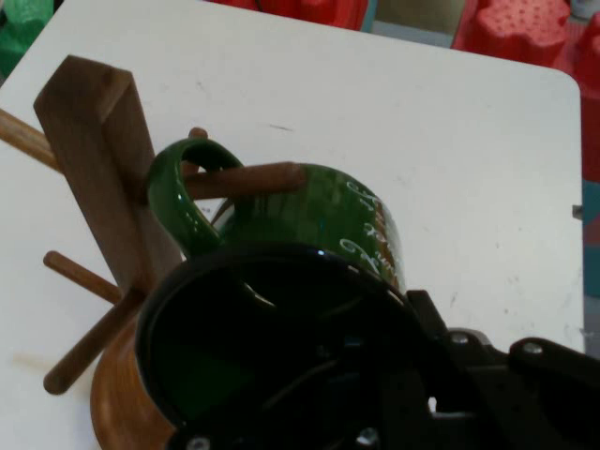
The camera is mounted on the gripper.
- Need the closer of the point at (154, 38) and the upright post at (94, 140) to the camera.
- The upright post at (94, 140)
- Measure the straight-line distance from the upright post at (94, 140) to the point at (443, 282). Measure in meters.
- Around 0.390 meters
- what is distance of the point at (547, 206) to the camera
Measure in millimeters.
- Around 547 millimeters
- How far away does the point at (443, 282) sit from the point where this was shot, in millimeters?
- Around 499 millimeters
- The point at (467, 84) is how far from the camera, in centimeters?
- Around 62.9 centimeters
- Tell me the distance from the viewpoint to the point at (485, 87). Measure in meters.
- Around 0.628 meters
